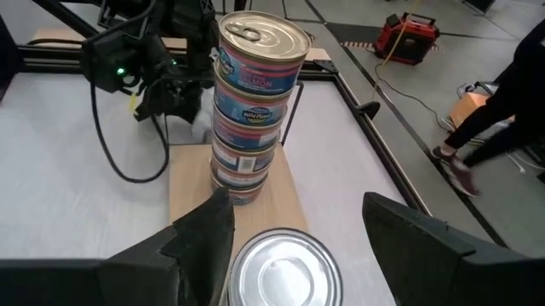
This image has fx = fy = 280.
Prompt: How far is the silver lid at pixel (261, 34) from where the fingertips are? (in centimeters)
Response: 20.4

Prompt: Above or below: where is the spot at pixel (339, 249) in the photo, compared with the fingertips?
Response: below

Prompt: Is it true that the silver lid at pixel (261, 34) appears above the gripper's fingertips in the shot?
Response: yes

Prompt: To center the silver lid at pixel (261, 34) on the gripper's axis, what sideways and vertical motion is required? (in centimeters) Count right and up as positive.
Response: -2.4, 7.1

